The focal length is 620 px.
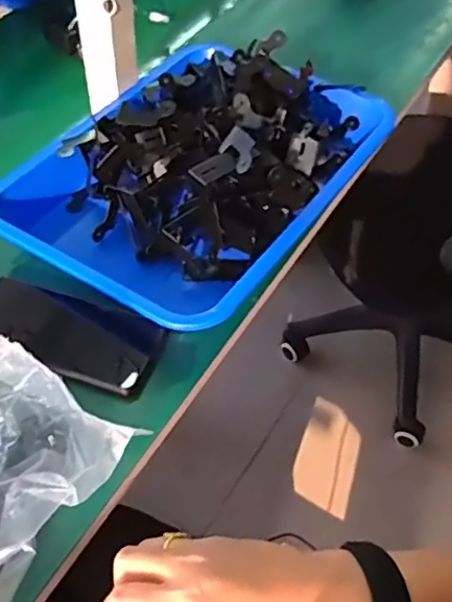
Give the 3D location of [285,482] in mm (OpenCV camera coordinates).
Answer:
(130, 401, 1329)

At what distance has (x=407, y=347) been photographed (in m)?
1.339

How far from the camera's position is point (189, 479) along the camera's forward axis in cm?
129.7

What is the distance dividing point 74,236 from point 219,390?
82.1 cm

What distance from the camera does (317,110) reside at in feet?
2.308

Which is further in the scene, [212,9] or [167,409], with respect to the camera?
[212,9]

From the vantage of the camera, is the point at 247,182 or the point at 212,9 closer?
the point at 247,182

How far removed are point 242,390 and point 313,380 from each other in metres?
0.160

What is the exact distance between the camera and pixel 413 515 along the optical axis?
1.269m

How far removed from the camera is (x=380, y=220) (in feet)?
3.866

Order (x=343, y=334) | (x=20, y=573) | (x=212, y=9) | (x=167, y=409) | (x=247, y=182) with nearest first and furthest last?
(x=20, y=573)
(x=167, y=409)
(x=247, y=182)
(x=212, y=9)
(x=343, y=334)

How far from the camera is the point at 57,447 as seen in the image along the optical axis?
17.68 inches

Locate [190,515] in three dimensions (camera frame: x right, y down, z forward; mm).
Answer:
(-75, 456, 1267)

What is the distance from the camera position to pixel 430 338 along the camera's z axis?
1349 mm

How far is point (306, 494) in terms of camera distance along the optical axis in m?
1.211

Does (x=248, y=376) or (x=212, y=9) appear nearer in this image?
(x=212, y=9)

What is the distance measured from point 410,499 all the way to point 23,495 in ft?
3.501

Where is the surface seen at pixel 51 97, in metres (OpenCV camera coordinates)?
(-0.258, -0.295, 0.940)

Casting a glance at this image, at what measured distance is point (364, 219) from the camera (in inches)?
44.31

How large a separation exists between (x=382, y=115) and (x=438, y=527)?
94.3 cm

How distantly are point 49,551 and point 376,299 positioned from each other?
773 mm

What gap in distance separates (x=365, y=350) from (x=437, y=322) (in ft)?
0.529

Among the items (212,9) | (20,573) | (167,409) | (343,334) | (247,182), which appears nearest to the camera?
(20,573)
